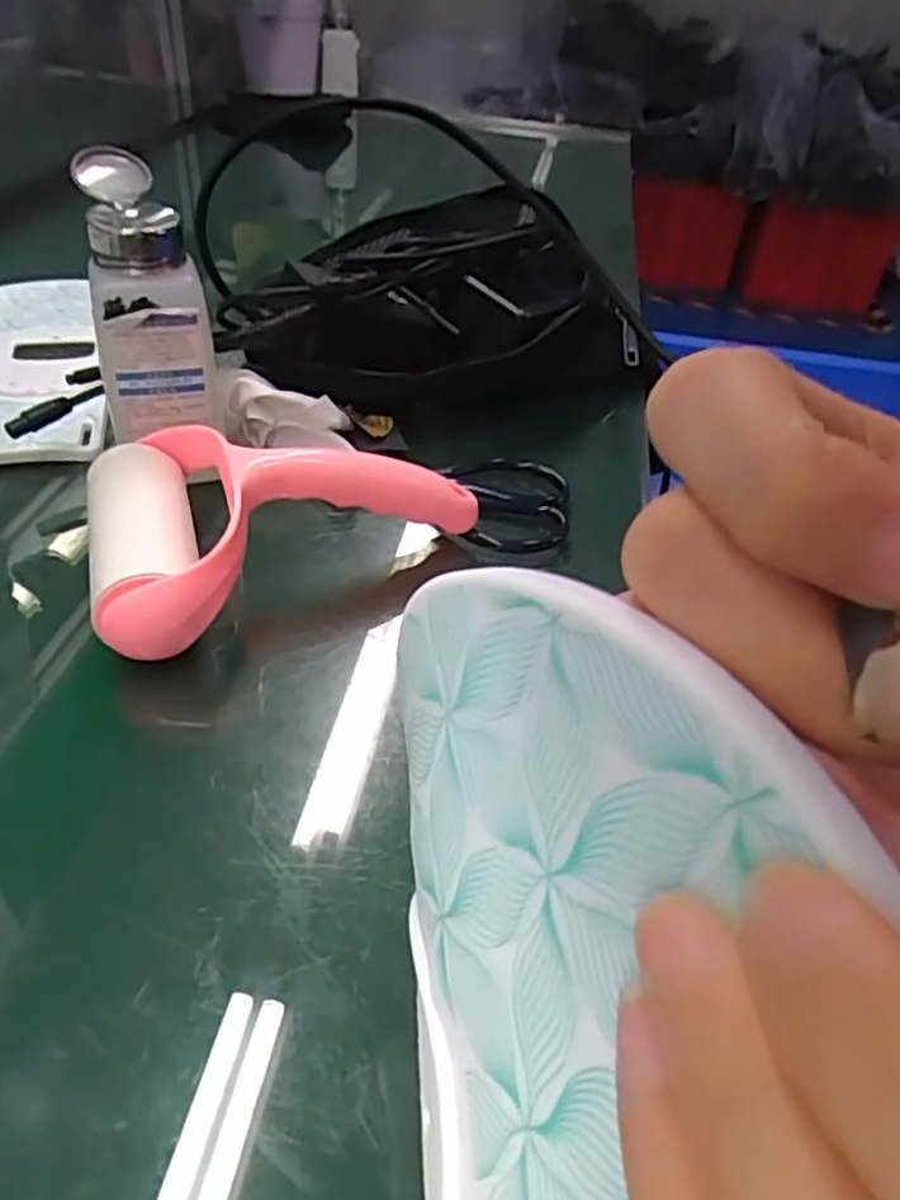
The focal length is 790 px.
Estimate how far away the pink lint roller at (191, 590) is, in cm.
36.4
